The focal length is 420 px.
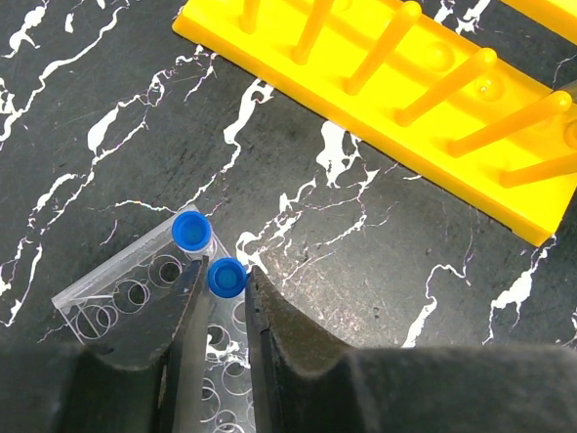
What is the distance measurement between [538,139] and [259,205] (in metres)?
0.155

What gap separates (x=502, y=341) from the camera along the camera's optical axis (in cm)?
24.2

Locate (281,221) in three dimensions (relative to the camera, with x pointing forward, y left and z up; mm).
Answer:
(228, 4, -3)

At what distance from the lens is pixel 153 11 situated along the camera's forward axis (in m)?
0.231

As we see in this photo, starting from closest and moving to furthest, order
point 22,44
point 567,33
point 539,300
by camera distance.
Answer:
point 567,33
point 22,44
point 539,300

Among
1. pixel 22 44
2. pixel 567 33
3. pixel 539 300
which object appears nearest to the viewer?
pixel 567 33

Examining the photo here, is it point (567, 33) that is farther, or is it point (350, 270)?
point (350, 270)

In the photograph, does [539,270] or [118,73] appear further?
[539,270]

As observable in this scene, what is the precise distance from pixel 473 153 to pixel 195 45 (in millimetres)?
161

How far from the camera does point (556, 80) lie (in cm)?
27.0

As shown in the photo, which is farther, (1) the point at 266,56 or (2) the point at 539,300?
(2) the point at 539,300

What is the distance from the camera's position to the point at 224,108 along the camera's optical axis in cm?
23.0

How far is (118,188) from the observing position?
214 mm

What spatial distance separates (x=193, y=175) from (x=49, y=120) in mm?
83

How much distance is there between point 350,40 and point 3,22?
19.1 cm

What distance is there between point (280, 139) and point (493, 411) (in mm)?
210

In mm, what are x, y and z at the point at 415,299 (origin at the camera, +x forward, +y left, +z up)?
(235, -67, -45)

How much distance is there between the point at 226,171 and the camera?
0.741ft

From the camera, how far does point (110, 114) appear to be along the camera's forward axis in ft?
0.716

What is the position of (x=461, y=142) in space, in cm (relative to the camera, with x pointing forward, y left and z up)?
(22.6, -8.6, 3.7)

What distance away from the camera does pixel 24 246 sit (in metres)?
0.201

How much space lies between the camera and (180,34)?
9.08 inches

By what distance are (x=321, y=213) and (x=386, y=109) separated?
0.064 metres
